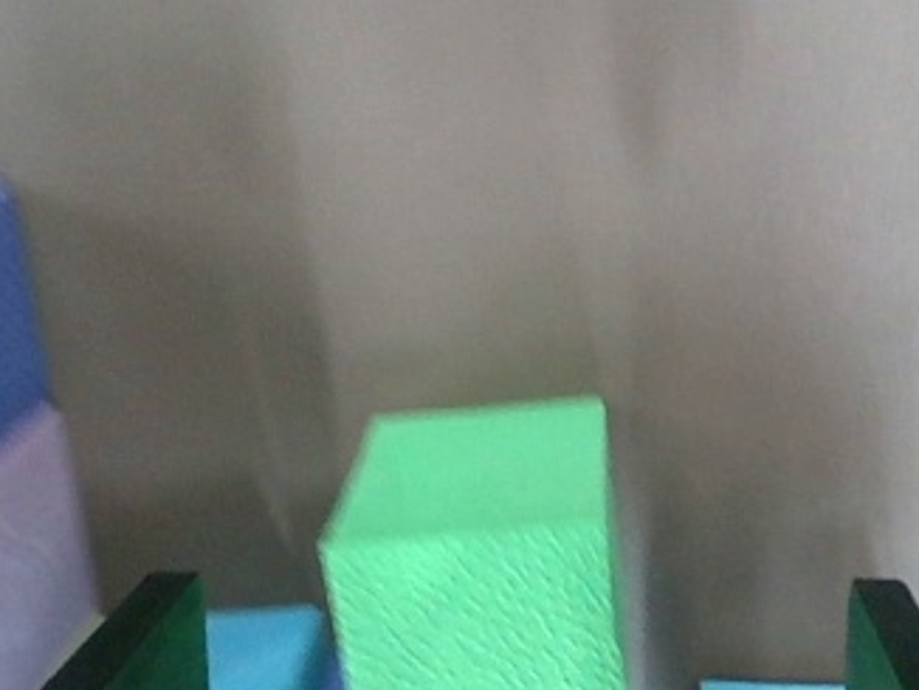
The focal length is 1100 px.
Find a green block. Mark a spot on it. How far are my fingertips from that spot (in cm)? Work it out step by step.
Where the fingertips would meet: pixel (526, 641), depth ≈ 16.4 cm
Green block: pixel (469, 539), depth ≈ 22.2 cm
Forward = object depth - fingertip depth = 22.2 - 16.4 = 5.8 cm
Right of the fingertips ≈ -1.5 cm
Down from the fingertips ≈ 0.1 cm
Straight-line distance = √(forward² + right² + down²) = √(5.8² + (-1.5)² + 0.1²) = 6.0 cm
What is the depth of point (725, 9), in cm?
25.3
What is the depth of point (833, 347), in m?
0.276
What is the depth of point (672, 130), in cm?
26.1
